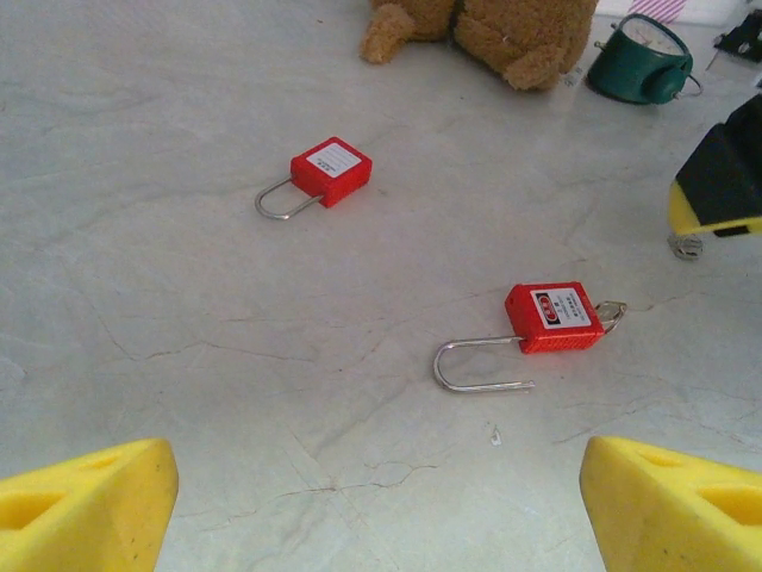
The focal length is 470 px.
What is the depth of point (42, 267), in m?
0.261
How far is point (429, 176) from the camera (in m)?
0.364
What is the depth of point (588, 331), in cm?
26.9
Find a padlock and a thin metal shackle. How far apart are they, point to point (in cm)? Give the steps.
Padlock: pixel (329, 172), depth ≈ 31.8 cm
Thin metal shackle: pixel (311, 201), depth ≈ 32.1 cm
Offset across the image ≈ 2.3 cm
Depth offset = 32.1 − 31.8 = 0.3 cm
Distance = √(offset across the image² + depth offset²) = √(2.3² + 0.3²) = 2.3 cm
